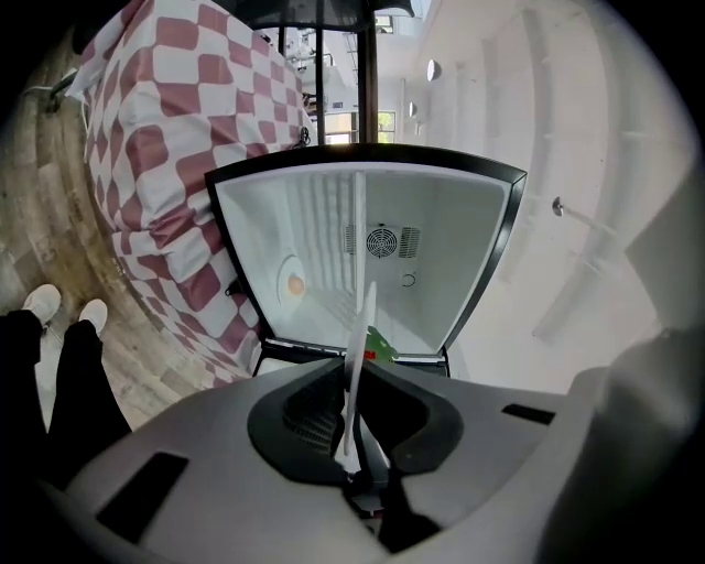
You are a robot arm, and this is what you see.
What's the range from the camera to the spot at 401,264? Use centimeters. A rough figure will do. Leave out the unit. 46
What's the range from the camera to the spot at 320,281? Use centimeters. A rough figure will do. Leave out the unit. 54
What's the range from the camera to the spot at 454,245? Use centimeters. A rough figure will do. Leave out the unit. 29
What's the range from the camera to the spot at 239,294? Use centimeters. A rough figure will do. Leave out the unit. 33
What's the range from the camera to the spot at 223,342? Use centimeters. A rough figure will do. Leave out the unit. 28
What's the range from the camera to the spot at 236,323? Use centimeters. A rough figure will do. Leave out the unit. 32
